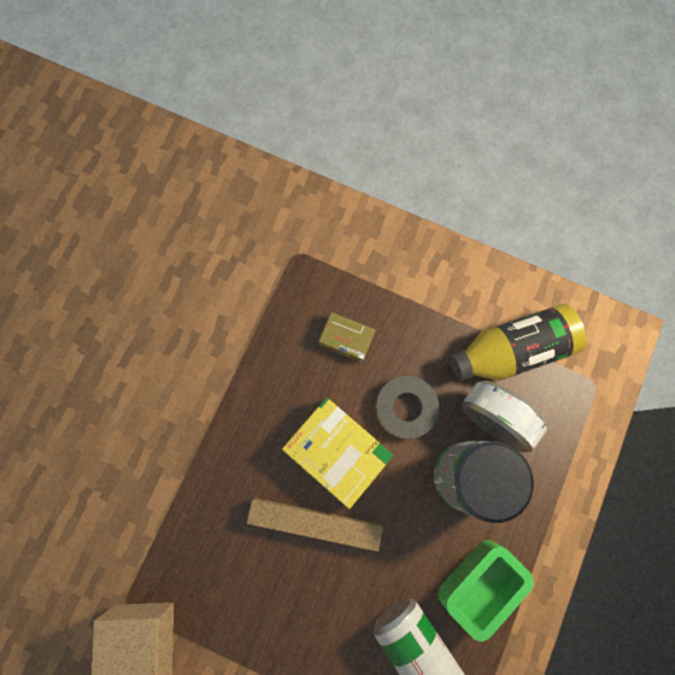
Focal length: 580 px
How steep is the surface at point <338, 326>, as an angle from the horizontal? 0 degrees.
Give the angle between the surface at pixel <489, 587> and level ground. 0 degrees.
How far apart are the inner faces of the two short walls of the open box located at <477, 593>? 6.7 centimeters.
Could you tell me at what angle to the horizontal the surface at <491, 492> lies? 0 degrees.
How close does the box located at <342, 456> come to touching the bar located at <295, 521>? 1.2 centimeters.
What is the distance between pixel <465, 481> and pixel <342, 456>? 13.4 centimeters.
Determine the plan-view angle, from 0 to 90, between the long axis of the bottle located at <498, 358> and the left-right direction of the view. 19 degrees.
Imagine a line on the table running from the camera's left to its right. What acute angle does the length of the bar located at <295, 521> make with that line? 12 degrees.
